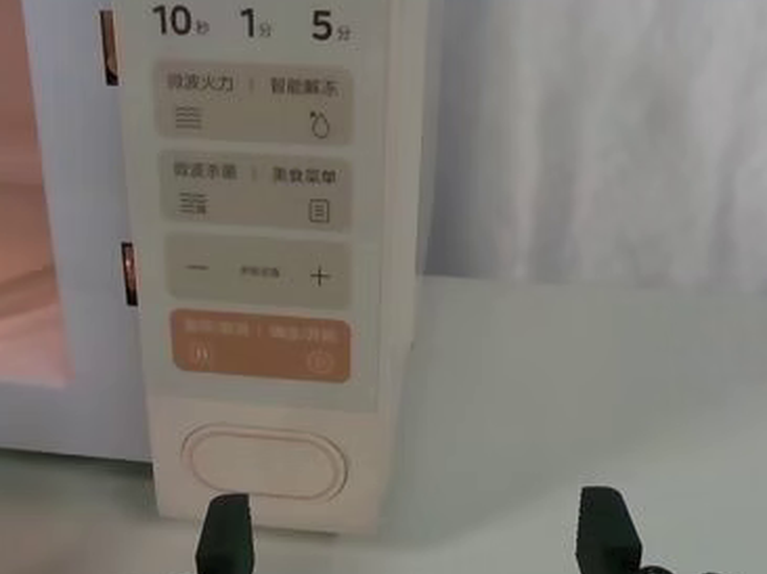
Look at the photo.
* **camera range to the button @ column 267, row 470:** 28.7 cm
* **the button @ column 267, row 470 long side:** 5.8 cm
